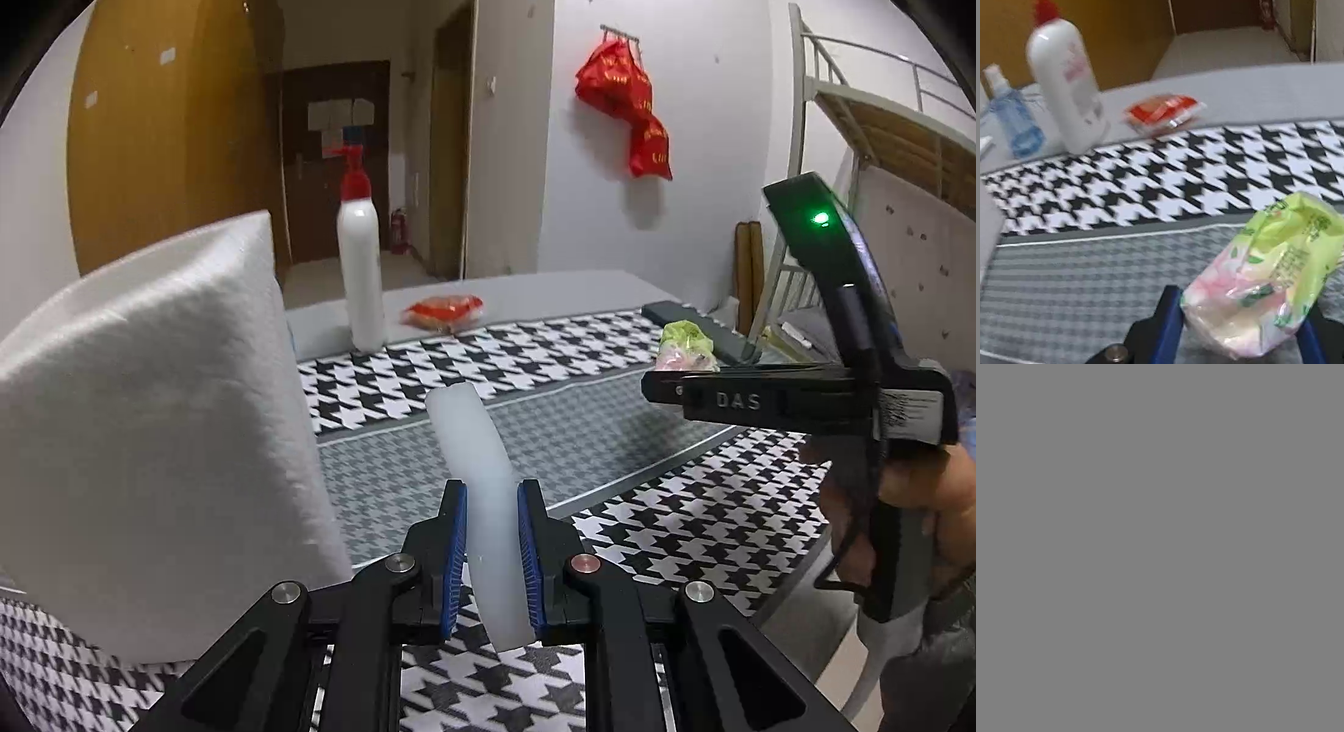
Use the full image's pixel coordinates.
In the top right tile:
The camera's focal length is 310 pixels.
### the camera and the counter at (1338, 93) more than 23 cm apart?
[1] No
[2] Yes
2

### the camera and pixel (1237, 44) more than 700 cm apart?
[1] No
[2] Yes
1

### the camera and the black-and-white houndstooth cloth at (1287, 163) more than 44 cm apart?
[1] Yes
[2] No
2

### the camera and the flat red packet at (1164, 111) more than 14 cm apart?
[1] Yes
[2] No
1

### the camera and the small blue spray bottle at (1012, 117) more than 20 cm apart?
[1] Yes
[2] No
1

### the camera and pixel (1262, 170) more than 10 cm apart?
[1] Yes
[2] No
1

